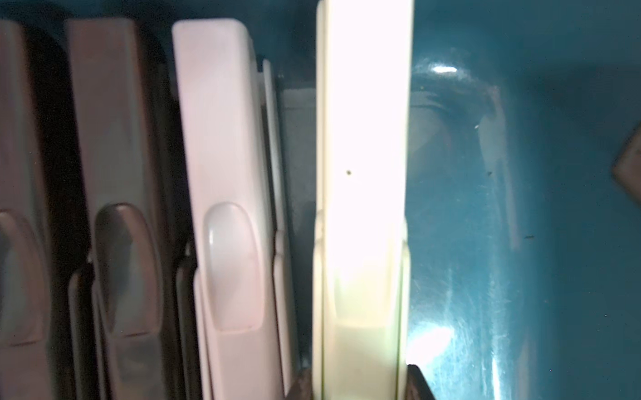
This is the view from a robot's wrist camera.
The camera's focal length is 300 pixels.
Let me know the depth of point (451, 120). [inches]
4.9 in

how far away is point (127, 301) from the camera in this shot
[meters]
0.090 m

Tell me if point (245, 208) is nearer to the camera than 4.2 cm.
No

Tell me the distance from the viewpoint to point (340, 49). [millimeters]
70 mm

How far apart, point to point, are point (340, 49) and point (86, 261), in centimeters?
9.3 cm

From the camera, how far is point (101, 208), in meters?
0.092 m

